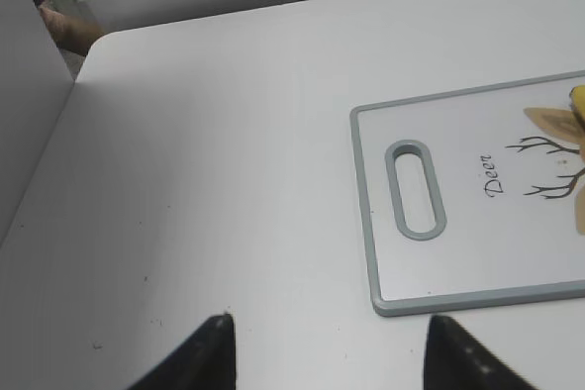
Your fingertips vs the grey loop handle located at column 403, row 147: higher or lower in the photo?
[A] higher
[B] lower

B

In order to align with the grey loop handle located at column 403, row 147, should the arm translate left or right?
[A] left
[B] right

B

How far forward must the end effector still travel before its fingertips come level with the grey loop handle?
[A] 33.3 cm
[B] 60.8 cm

A

